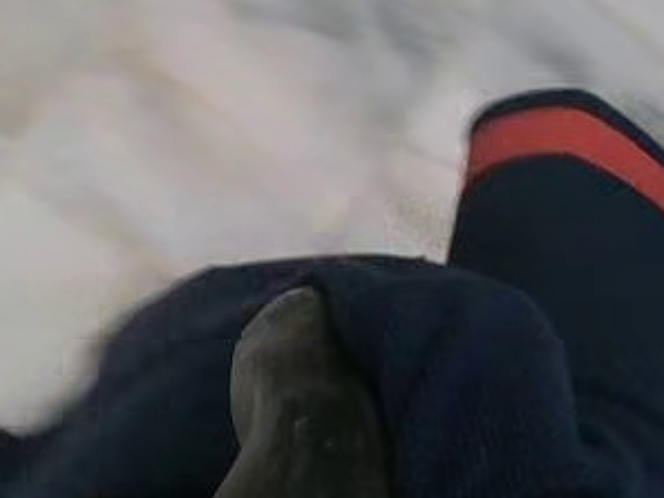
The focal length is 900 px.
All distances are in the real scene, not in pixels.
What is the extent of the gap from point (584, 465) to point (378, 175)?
68.6cm

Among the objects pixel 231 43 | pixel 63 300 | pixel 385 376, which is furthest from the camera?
pixel 231 43

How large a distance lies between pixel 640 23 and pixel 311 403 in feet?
2.768

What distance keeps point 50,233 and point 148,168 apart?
9.3 cm

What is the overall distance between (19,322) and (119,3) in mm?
302

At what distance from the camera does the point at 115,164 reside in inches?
28.71

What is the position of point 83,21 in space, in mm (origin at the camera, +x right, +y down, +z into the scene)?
(-214, -196, 788)

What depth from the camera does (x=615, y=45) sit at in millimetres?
824

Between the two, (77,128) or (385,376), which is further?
(77,128)

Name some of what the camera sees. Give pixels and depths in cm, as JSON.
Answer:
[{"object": "navy garment", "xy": [537, 371], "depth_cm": 7.1}]

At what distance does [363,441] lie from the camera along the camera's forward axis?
0.217ft

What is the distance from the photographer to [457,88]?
0.790m

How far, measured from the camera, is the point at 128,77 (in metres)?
0.766

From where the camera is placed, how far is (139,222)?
27.88 inches

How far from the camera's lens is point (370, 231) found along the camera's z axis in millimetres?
723

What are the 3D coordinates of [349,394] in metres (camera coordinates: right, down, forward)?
(0.001, 0.012, 0.072)

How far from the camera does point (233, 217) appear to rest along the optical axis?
0.716m

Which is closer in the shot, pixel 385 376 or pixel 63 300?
pixel 385 376
